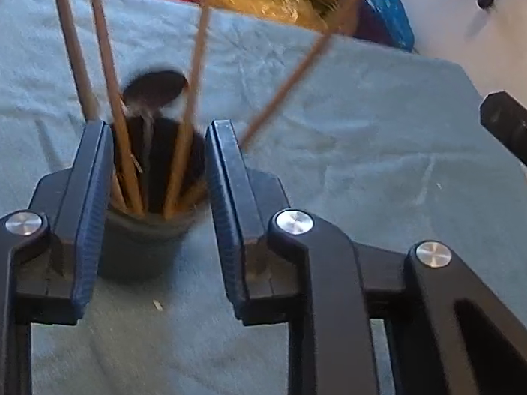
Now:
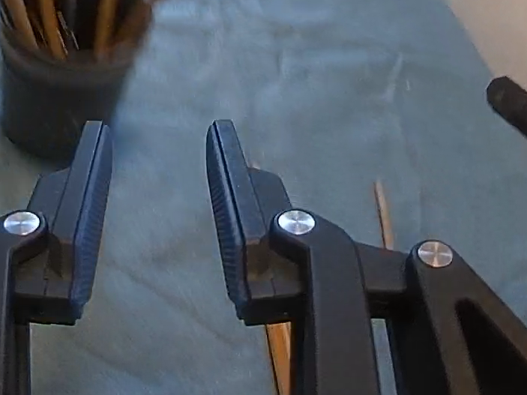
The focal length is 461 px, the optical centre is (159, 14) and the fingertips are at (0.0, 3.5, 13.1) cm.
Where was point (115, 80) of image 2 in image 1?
[182, 232]
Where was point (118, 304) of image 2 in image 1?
out of view
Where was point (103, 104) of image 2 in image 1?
[174, 243]
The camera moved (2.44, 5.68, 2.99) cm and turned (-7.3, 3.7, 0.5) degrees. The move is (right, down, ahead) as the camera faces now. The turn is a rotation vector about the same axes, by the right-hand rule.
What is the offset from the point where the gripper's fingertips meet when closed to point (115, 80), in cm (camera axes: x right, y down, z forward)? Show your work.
Match in image 1: (182, 232)
Lens distortion: too large to triangulate
Depth ≈ 23.0 cm
Right of the camera = (x − centre x) × depth / focal length = (115 − 159) × 23.0 / 461 = -2.2 cm
Down from the camera = (y − centre y) × depth / focal length = (80 − 14) × 23.0 / 461 = 3.3 cm
From the fingertips = (right, down, depth) − fingertips = (-2.2, 3.3, 23.0) − (0.0, 3.5, 13.1) = (-2.2, -0.2, 9.9) cm
Is that point where the fingertips would close? no
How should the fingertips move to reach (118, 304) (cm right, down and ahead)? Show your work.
Match in image 1: out of view, so can't triangulate
Depth ≈ 21.0 cm
Right of the camera ≈ -2.2 cm
Down from the camera ≈ 15.5 cm
From the fingertips = (right, down, depth) − fingertips = (-2.2, 15.5, 21.0) − (0.0, 3.5, 13.1) = (-2.2, 12.0, 7.9) cm
Is that point where the fingertips would close? no
